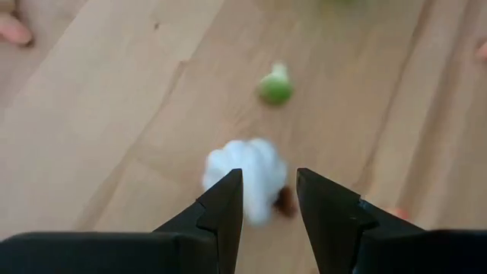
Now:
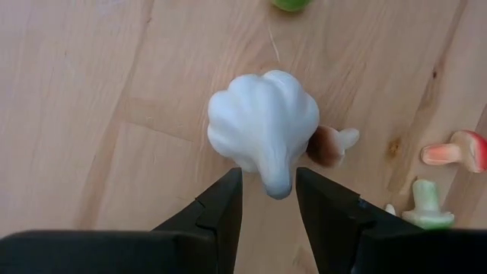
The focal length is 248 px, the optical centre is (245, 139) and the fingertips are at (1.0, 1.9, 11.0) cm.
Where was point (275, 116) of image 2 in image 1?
[257, 171]
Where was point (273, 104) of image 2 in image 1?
[257, 162]
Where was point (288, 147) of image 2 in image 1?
[265, 193]
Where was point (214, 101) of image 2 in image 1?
[211, 156]
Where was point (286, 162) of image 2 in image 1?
[264, 204]
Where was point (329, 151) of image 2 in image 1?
[291, 205]
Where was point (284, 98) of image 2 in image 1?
[265, 159]
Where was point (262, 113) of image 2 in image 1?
[248, 167]
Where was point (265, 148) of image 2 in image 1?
[248, 193]
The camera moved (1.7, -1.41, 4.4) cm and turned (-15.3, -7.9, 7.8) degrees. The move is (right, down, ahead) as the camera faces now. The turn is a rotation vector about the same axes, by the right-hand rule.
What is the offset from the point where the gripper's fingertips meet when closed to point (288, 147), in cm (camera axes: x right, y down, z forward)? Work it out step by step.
Same point in image 1: (265, 193)
Lens distortion: small
Without the rotation = (265, 193) rotated by (15.3, 7.9, -7.8) degrees = (302, 121)
Disparity in y = 121 - 147 = -26 px
Pixels from centre = 121 - 139 = -18 px
Depth = (focal length × move down - pixels from centre × move ahead) / disparity = (248 × (-1.41) - (-18) × 4.4) / (-26) = (-349.68 - (-79.2)) / (-26) = -270.48 / (-26) = 10.4 cm
Right of the camera = (x - centre x) × depth / focal length = (288 - 245) × 10.4 / 248 = 1.8 cm
Down from the camera = (y - centre y) × depth / focal length = (147 - 139) × 10.4 / 248 = 0.3 cm
From the fingertips = (right, down, depth) - fingertips = (1.8, 0.3, 10.4) - (1.0, 1.9, 11.0) = (0.8, -1.6, -0.6) cm
Between the fingers? maybe
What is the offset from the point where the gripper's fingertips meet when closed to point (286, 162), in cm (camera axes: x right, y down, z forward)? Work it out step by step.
Same point in image 1: (264, 204)
Lens distortion: small
Without the rotation = (264, 204) rotated by (15.3, 7.9, -7.8) degrees = (302, 132)
Disparity in y = 132 - 162 = -30 px
Pixels from centre = 132 - 139 = -7 px
Depth = (focal length × move down - pixels from centre × move ahead) / disparity = (248 × (-1.41) - (-7) × 4.4) / (-30) = (-349.68 - (-30.8)) / (-30) = -318.88 / (-30) = 10.6 cm
Right of the camera = (x - centre x) × depth / focal length = (286 - 245) × 10.6 / 248 = 1.8 cm
Down from the camera = (y - centre y) × depth / focal length = (162 - 139) × 10.6 / 248 = 1.0 cm
From the fingertips = (right, down, depth) - fingertips = (1.8, 1.0, 10.6) - (1.0, 1.9, 11.0) = (0.8, -0.9, -0.4) cm
Between the fingers? yes
